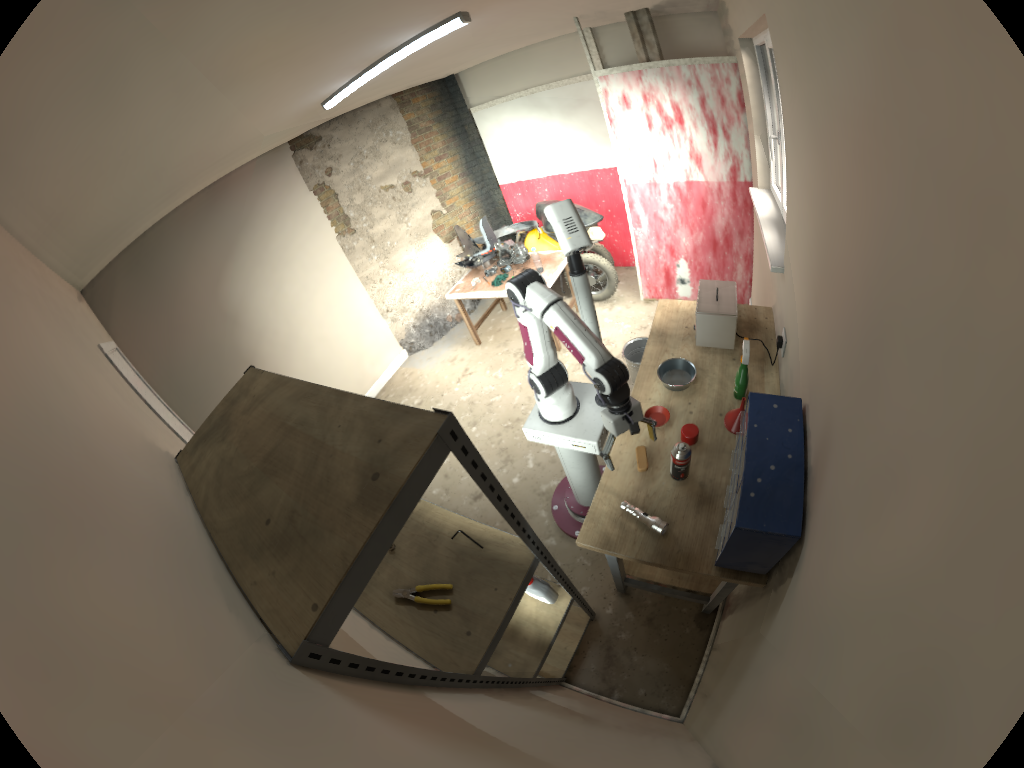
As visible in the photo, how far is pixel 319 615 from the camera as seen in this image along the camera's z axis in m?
0.33

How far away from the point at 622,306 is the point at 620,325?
0.29 metres

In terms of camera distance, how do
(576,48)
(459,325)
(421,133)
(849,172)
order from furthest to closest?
1. (459,325)
2. (421,133)
3. (576,48)
4. (849,172)

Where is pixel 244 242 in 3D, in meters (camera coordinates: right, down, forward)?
(-2.054, -1.086, 2.143)

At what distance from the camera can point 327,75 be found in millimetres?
1205

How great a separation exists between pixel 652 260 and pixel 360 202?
2.65 metres

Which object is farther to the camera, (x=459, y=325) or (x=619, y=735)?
(x=459, y=325)

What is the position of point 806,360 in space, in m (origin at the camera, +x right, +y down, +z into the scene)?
(0.822, -0.066, 0.791)

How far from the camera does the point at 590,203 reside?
3.35 m

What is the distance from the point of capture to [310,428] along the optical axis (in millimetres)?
599

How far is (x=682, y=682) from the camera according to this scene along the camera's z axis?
1145 millimetres

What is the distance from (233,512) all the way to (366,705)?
1.379 ft

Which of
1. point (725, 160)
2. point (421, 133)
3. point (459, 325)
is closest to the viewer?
point (725, 160)

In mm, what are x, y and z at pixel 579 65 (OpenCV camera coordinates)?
(598, -2821, 2343)

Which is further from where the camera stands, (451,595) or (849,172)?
(451,595)

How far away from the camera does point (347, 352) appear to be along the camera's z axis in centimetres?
316.0

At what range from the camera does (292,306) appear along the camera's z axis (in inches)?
103.00

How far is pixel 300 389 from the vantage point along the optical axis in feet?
2.37

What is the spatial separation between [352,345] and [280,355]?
2.449 feet

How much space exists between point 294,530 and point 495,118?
3.87m

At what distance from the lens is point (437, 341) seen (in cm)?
381.9

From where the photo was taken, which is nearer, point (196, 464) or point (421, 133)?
point (196, 464)

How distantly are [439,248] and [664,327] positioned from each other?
2.73 m
